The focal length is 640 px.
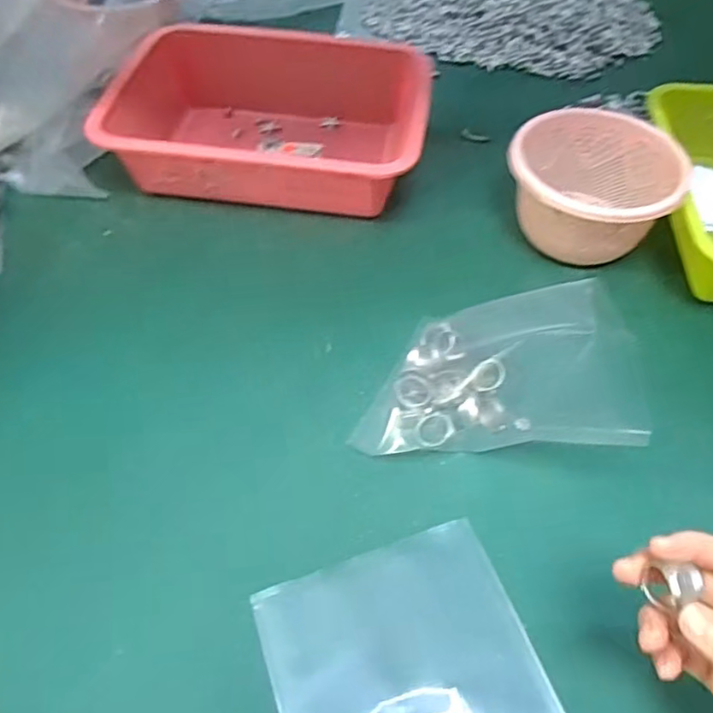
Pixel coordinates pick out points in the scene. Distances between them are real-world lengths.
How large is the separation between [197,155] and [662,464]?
18.12 inches

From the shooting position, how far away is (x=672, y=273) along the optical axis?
1.894 feet

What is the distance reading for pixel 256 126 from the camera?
0.71m

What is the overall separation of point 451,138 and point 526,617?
1.715 feet

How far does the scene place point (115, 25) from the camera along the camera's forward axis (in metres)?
0.66

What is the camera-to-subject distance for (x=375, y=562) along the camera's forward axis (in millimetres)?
420

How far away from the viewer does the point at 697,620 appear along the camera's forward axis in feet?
0.85

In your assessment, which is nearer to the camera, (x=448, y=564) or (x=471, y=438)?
(x=448, y=564)

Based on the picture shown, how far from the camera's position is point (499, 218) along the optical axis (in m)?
0.64

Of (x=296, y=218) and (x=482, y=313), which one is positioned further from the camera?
(x=296, y=218)

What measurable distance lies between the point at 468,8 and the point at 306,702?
0.83 metres

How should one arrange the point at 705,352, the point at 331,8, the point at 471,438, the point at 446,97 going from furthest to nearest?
the point at 331,8
the point at 446,97
the point at 705,352
the point at 471,438

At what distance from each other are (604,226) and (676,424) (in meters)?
0.17

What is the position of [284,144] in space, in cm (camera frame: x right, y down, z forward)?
(-7.8, -23.0, 68.9)

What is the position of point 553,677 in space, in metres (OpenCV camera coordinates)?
(0.119, 0.194, 0.386)

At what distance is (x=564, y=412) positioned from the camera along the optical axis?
48.5cm

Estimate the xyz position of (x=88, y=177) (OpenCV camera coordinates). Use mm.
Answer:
(-269, -180, 643)

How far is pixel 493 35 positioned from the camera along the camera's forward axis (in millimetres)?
826

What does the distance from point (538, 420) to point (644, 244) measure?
8.92 inches

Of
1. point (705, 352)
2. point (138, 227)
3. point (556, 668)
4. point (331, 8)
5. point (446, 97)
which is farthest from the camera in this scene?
point (331, 8)

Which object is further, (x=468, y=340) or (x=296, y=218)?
(x=296, y=218)

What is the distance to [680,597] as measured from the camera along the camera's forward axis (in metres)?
0.26

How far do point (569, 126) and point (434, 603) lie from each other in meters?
0.44
